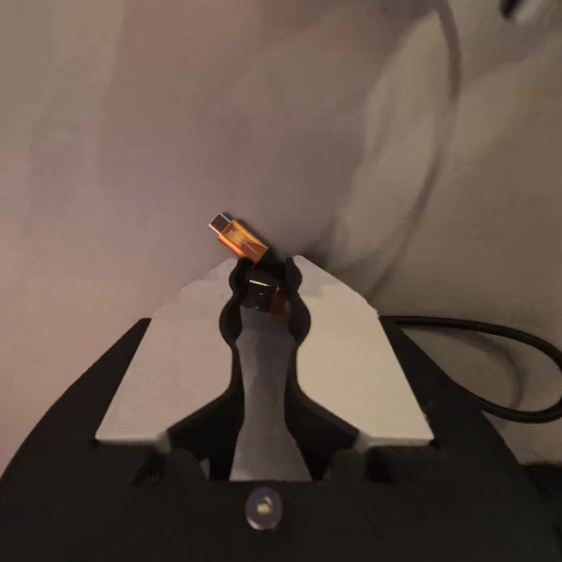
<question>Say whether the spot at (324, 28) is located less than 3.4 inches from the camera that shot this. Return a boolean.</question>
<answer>False</answer>
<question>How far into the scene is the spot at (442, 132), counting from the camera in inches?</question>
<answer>About 5 inches.</answer>
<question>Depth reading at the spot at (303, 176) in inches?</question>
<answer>About 6 inches.</answer>
